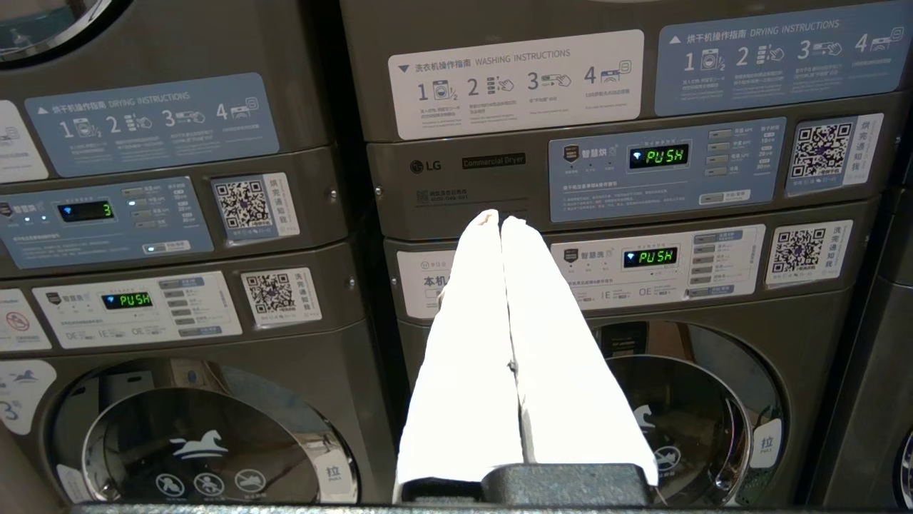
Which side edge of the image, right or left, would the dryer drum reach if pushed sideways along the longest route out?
Right
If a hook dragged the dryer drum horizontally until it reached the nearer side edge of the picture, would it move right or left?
Left
